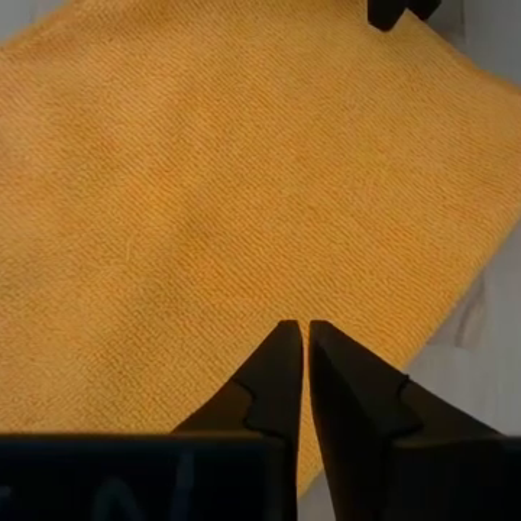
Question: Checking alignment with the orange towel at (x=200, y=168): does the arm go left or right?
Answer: left

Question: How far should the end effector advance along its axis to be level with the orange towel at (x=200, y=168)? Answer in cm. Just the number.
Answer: 8.3

